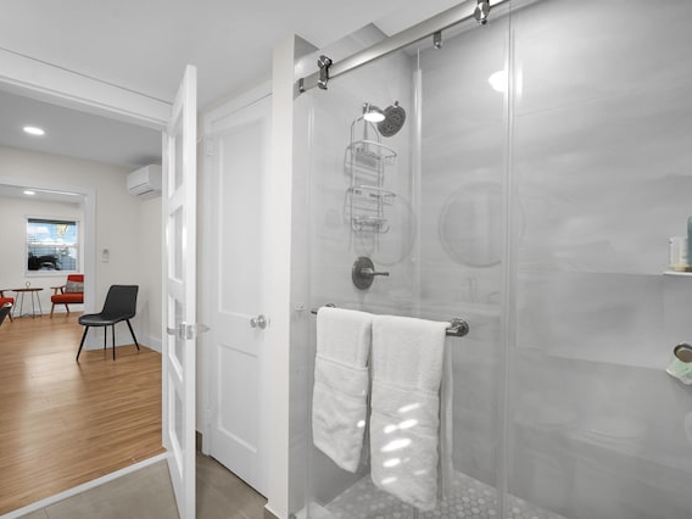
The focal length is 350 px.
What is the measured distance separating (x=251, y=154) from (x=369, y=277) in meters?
1.04

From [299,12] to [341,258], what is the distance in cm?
97

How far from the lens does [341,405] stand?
4.29 feet

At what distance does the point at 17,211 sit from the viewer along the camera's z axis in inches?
283

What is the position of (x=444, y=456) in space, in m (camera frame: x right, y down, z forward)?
(0.32, 0.63, 1.12)

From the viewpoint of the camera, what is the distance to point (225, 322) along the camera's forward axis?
2104mm

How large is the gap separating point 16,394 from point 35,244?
5625mm

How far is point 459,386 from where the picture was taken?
3.85 feet

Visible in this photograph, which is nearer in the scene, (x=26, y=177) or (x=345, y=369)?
(x=345, y=369)

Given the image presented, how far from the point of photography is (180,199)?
5.51 ft

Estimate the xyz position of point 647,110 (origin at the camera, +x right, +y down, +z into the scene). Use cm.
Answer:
(93, -46, 104)

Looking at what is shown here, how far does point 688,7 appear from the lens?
1.00 meters

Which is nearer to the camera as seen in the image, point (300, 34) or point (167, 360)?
point (300, 34)

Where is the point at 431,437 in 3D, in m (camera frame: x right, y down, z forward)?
(0.27, 0.55, 1.07)

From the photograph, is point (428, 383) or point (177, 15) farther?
point (177, 15)

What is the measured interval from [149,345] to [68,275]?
13.7 ft

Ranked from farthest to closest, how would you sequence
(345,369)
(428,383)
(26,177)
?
(26,177), (345,369), (428,383)

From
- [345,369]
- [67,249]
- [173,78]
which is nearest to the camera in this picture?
[345,369]

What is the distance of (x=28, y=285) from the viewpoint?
7.27m

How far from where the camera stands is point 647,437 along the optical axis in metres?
1.09

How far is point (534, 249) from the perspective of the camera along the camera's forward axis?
120 cm

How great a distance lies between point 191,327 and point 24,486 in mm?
1455

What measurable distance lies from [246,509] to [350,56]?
2130 mm
